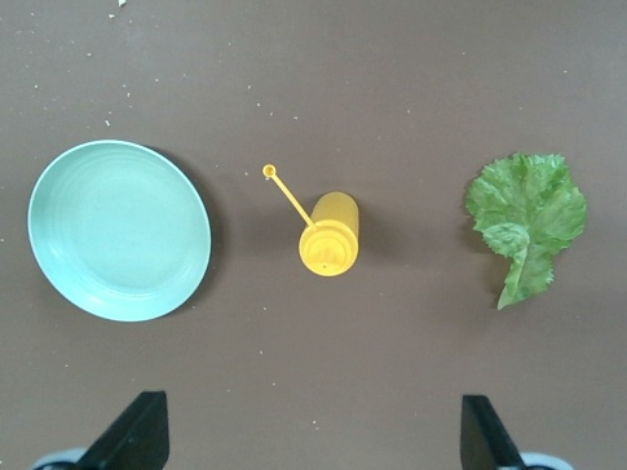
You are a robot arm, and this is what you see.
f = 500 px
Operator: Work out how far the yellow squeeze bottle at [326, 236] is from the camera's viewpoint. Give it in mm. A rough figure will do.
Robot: Approximately 393 mm.
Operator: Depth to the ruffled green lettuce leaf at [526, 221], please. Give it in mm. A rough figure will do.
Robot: It's 508 mm away.
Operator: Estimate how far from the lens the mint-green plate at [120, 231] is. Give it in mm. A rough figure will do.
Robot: Around 566 mm.
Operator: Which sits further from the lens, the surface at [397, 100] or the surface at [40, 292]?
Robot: It would be the surface at [40, 292].
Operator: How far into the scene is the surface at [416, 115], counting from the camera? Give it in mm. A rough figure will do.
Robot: Around 505 mm.
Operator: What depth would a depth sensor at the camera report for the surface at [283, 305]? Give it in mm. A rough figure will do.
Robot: It's about 571 mm away.
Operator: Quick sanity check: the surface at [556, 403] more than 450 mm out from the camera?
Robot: yes
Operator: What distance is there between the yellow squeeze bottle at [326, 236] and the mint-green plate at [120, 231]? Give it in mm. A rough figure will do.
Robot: That's roughly 281 mm.
